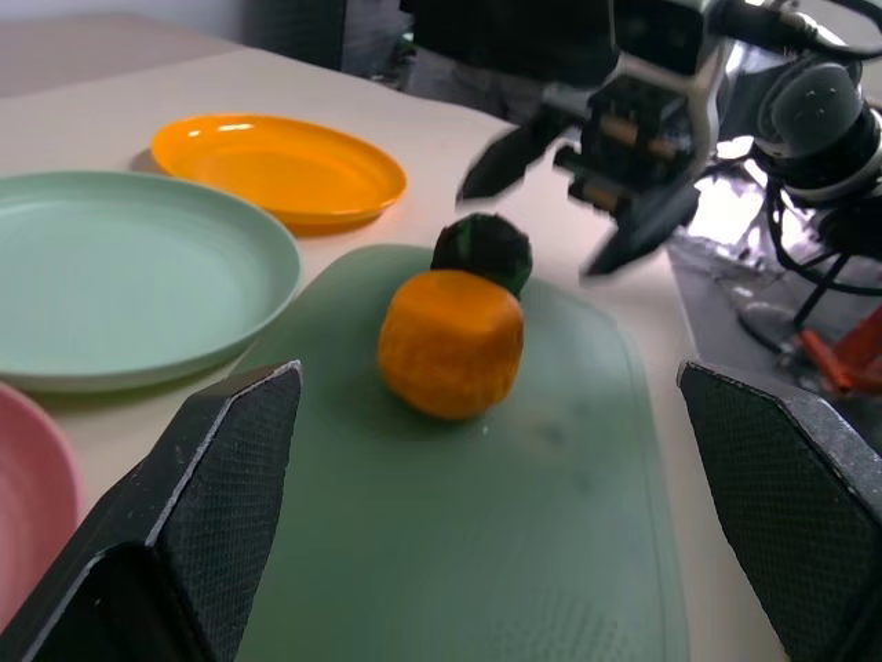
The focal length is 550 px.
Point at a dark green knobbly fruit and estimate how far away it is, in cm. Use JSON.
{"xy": [483, 248], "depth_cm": 31.4}
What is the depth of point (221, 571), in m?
0.067
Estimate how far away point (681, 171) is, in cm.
24.9
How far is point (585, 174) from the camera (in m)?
0.282
